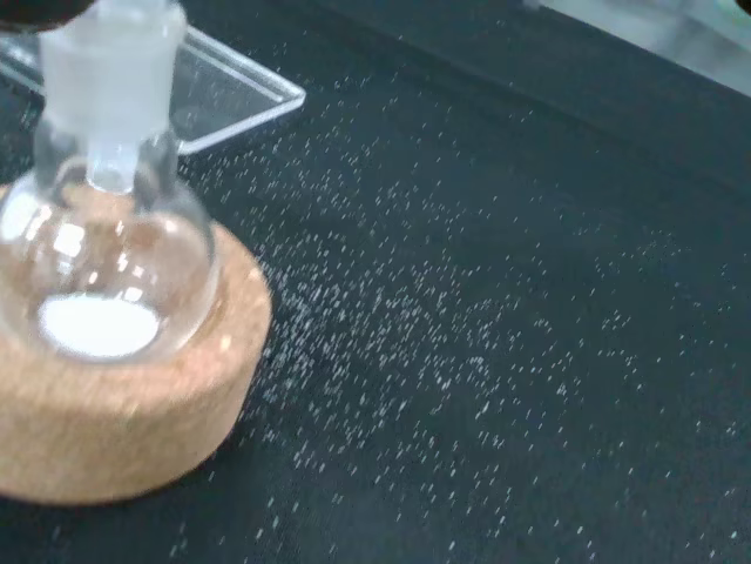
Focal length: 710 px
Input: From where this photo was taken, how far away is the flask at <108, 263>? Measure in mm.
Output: The depth is 151mm.
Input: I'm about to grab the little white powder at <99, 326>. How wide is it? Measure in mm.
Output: My estimate is 13mm.
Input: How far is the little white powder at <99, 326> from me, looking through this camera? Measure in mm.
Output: Close to 150mm.
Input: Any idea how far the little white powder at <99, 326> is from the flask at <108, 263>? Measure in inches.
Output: It comes to 0.5in.
